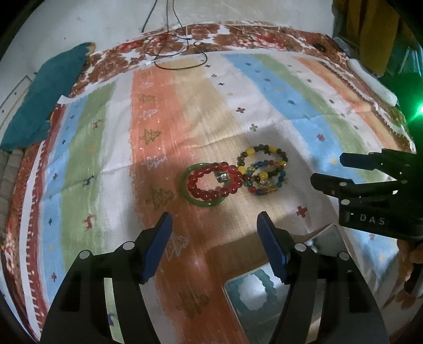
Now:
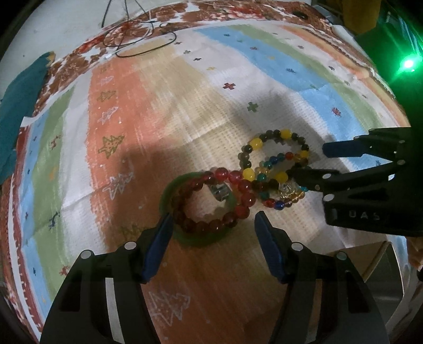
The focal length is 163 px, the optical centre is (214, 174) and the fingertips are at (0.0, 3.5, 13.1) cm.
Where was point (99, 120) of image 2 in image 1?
[141, 116]
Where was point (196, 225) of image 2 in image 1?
[202, 193]
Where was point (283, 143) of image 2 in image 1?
[269, 154]
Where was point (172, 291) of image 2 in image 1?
[178, 233]
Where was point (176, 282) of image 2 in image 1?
[181, 228]
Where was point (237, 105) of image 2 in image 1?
[243, 125]
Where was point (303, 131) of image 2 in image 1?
[286, 149]
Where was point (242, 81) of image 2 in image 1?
[250, 108]
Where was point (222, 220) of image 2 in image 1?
[219, 192]
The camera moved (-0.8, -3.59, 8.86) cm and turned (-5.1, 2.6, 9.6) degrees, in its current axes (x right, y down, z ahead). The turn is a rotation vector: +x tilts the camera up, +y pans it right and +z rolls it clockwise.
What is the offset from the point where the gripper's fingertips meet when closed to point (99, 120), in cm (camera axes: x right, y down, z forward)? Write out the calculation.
Same point in image 1: (141, 116)
Lens distortion: too large to triangulate
Depth ~ 20.3 cm
Right of the camera ~ -18.4 cm
Down from the camera ~ -8.8 cm
From the fingertips = (right, down, depth) - fingertips = (-18.4, -8.8, 20.3) - (0.0, 3.5, 13.1) = (-18.4, -12.3, 7.2) cm
Between the fingers? no
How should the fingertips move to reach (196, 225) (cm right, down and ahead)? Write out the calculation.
Same point in image 1: (202, 193)
Lens distortion: small
Without the rotation = (202, 193) rotated by (5.1, -2.6, -9.6) degrees = (197, 181)
Shift in y = 181 - 225 = -44 px
Pixels from centre = 181 - 174 = 7 px
Depth = (focal length * move down - pixels from centre * move ahead) / shift = (163 * (-3.59) - 7 * 8.86) / (-44) = (-585.17 - 62.02) / (-44) = -647.19 / (-44) = 14.7 cm
Right of the camera = (x - centre x) * depth / focal length = (196 - 214) * 14.7 / 163 = -1.6 cm
Down from the camera = (y - centre y) * depth / focal length = (225 - 174) * 14.7 / 163 = 4.6 cm
From the fingertips = (right, down, depth) - fingertips = (-1.6, 4.6, 14.7) - (0.0, 3.5, 13.1) = (-1.6, 1.1, 1.6) cm
Between the fingers? maybe
